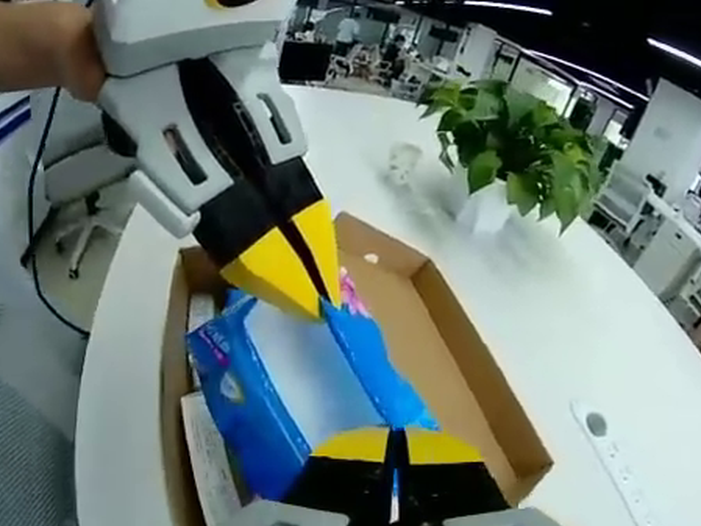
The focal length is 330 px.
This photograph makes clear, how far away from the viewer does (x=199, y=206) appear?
0.348 ft

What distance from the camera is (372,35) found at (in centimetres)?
507.4

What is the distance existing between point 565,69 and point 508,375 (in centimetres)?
652.0

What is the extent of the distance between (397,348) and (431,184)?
1.805ft

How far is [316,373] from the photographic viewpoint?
0.13 metres

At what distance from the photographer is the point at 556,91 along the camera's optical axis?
180.26 inches

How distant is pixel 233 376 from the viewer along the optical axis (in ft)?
0.43

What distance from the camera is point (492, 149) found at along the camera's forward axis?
0.49m

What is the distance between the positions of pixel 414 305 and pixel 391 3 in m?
6.66

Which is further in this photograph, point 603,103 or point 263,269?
point 603,103

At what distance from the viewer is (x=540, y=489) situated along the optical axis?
24.5 cm

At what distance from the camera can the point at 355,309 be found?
0.472 feet

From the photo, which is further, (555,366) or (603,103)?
(603,103)

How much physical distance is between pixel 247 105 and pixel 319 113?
3.460ft

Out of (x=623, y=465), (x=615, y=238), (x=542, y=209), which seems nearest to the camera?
(x=623, y=465)

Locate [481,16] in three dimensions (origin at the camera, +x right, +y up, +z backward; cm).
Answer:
(230.3, 478.8, -464.3)

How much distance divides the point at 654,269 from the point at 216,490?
3.25 metres

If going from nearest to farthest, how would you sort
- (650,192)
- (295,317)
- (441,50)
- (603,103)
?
(295,317)
(650,192)
(603,103)
(441,50)

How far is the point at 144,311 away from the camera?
1.106 feet

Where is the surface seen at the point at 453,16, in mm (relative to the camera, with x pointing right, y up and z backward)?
(1791, 4814, -4837)

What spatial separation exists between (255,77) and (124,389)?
1.016ft

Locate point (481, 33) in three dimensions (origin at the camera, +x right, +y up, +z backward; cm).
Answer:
(233.9, 447.2, -484.9)

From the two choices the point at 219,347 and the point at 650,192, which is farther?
the point at 650,192
